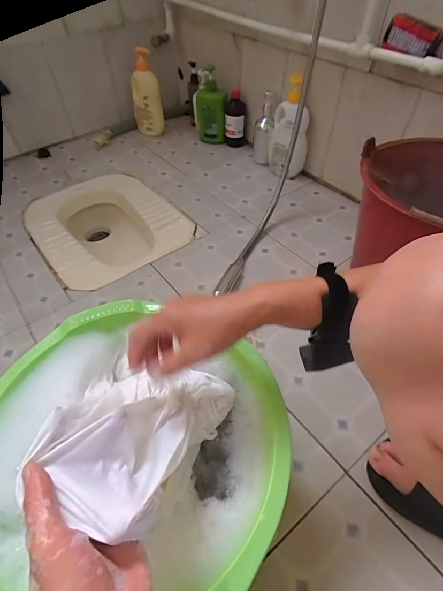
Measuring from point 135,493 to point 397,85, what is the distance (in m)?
0.897

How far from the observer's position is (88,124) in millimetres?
1259

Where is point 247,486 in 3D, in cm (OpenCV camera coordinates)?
(2.9, 20.9, 36.5)

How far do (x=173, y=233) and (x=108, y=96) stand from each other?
0.754m

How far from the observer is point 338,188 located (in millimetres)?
1014

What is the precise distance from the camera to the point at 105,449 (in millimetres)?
298

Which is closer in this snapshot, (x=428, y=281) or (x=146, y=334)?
(x=428, y=281)

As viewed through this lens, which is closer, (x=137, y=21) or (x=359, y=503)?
(x=359, y=503)

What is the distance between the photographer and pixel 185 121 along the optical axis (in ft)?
4.318

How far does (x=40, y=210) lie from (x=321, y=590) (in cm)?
105.7

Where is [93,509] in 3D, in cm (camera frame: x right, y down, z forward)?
(-9.7, 16.2, 25.2)

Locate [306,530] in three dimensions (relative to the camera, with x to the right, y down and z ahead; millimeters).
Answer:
(117, 325, 458)

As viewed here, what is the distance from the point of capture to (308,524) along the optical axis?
18.25 inches

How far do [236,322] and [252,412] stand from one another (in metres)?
0.152

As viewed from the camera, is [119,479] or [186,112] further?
[186,112]

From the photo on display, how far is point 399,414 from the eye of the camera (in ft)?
0.725

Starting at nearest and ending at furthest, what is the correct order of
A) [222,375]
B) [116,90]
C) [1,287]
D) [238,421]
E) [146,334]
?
[146,334] → [238,421] → [222,375] → [1,287] → [116,90]

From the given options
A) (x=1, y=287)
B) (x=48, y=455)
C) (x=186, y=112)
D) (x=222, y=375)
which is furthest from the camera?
(x=186, y=112)

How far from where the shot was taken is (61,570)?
0.211 metres

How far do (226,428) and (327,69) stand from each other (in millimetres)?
871

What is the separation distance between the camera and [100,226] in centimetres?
115.1

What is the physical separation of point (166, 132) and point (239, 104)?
0.310 m

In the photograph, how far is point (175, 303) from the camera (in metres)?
0.355
